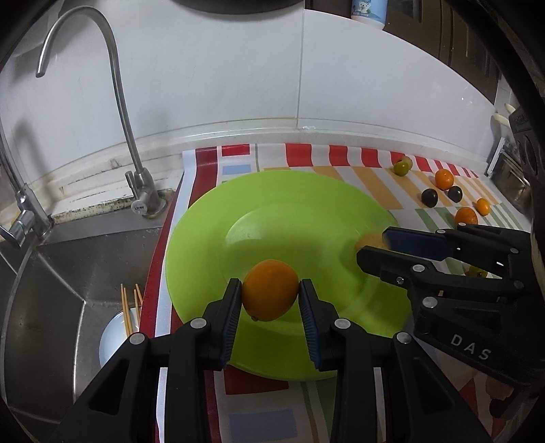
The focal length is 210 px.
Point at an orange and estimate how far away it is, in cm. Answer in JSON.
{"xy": [270, 289], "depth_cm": 10.9}
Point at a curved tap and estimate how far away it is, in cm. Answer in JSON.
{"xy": [120, 101], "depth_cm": 14.3}
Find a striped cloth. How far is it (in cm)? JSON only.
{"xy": [341, 156], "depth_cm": 31.9}
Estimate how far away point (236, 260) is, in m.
0.177
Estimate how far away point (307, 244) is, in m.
0.191
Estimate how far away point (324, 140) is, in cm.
31.1
